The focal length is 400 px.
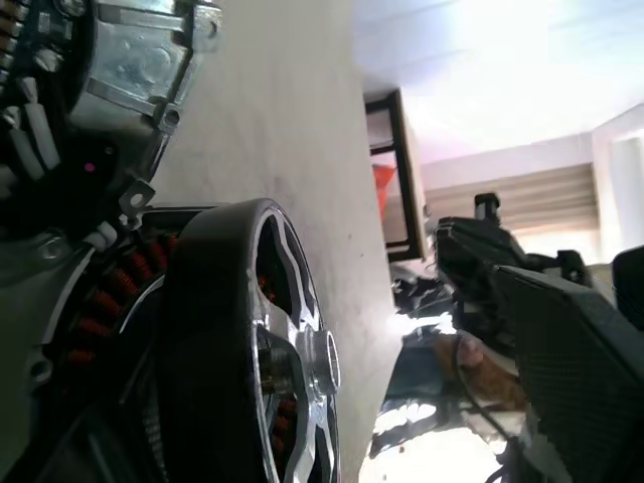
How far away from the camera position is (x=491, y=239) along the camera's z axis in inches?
6.50

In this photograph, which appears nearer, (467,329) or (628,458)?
(628,458)

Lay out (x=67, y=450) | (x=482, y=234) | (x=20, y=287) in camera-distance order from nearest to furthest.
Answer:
(x=67, y=450), (x=20, y=287), (x=482, y=234)

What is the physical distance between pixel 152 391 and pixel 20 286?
34 mm

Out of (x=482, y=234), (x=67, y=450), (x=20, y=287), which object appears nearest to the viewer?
(x=67, y=450)

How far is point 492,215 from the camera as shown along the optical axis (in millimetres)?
220

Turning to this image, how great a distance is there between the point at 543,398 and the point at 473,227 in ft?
0.311

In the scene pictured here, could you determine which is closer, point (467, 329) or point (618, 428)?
point (618, 428)

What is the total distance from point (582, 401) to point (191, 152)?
0.152 meters

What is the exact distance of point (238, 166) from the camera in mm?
207

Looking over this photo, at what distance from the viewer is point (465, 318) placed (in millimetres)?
190

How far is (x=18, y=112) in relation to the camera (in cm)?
6.6

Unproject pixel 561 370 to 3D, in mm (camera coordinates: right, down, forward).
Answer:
(43, 23, 71)

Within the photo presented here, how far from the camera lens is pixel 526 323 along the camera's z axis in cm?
8.3

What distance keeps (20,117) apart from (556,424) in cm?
11.0

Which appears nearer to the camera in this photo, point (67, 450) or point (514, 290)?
point (67, 450)

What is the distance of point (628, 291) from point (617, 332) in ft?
0.469

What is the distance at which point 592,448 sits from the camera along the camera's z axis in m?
0.064

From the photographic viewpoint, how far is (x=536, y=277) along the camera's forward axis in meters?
0.085

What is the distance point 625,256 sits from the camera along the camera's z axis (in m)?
0.183

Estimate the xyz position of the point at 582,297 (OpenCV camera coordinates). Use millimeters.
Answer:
(46, 10, 70)

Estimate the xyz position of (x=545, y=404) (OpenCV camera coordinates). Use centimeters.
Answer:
(4.4, 3.1, 7.7)
